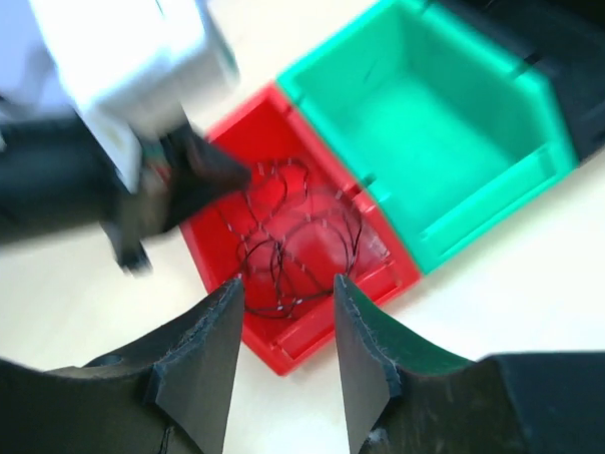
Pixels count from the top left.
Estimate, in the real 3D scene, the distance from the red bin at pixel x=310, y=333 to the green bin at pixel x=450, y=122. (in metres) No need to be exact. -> 0.21m
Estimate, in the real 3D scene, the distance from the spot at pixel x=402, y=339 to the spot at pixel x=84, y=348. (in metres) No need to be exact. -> 0.38m
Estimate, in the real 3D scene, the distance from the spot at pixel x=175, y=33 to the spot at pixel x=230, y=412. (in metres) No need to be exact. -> 0.27m
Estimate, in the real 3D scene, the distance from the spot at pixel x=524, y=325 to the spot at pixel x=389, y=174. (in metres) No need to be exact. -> 0.15m
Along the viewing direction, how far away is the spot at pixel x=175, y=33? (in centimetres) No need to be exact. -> 12cm
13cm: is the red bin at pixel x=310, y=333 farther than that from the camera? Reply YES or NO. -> YES
